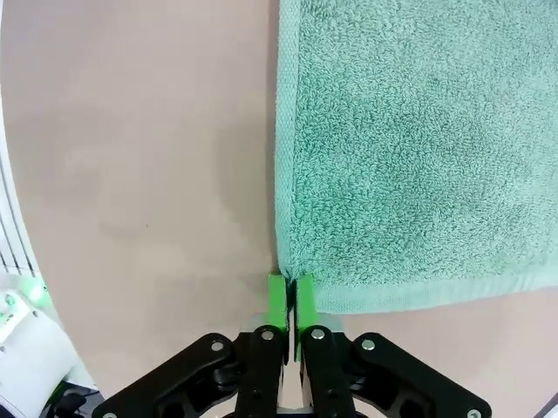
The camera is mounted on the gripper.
> How far off is the spot at pixel 515,124 from whoever took this picture?
12.0 cm
> When you look at this photo, can you tell me which of the two, the spot at pixel 33,220 or the spot at pixel 476,93, is positioned farther away from the camera that took it?
The spot at pixel 33,220
> Guess how far the spot at pixel 196,23 is from the lens.
10.4 cm
> Which has more distance from the camera: the spot at pixel 397,231 or the spot at pixel 227,90?
The spot at pixel 397,231
